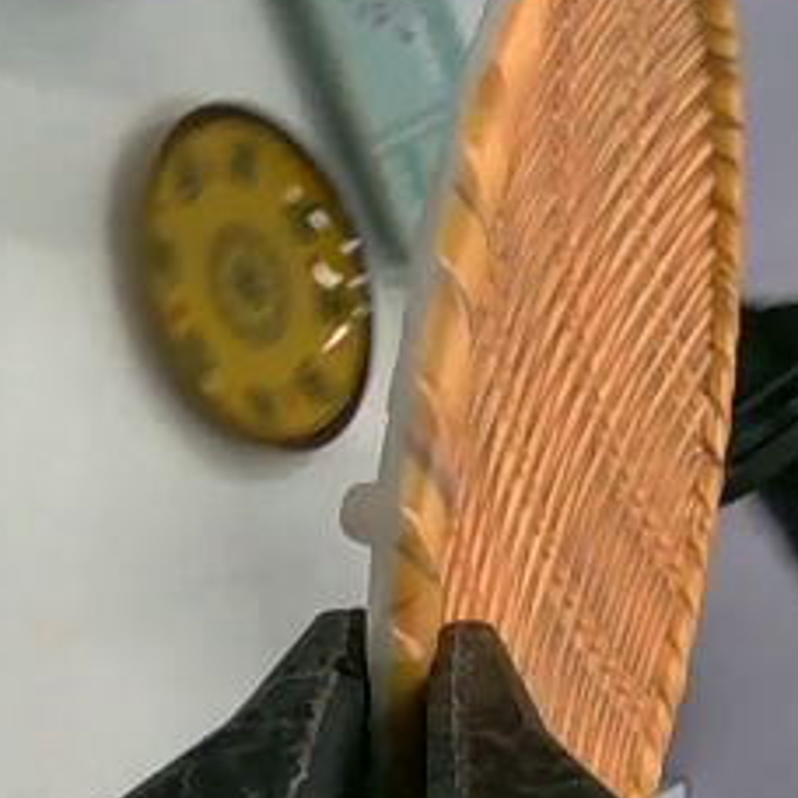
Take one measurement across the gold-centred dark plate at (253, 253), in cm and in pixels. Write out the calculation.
True size ≈ 14.7 cm
Edge pixels: (257, 113), (257, 442)
Apparent size = 442 - 113 = 329 px
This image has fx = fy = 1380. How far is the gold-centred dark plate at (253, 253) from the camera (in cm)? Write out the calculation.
Depth = focal length * true size / apparent size = 1380 * 14.7 / 329 = 61.7 cm
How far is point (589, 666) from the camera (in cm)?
20.2
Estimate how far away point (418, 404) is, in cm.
12.5
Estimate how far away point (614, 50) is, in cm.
18.3
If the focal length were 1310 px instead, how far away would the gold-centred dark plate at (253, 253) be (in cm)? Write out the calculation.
Depth = focal length * true size / apparent size = 1310 * 14.7 / 329 = 58.5 cm
